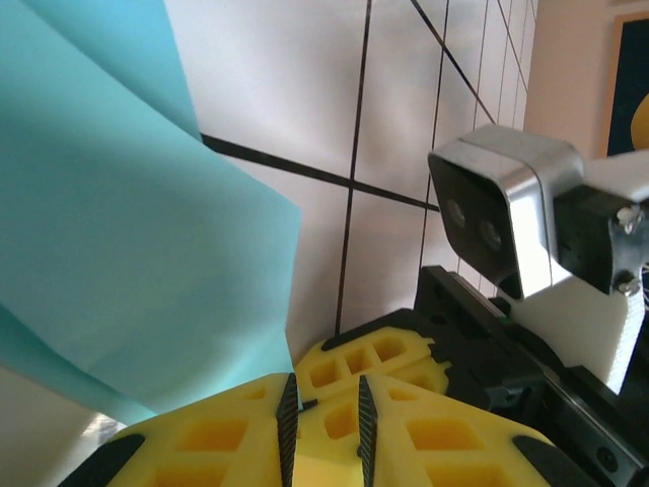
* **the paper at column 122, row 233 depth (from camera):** 8.7 cm.
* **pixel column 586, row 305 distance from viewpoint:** 11.8 cm.
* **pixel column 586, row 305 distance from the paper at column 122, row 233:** 12.8 cm.
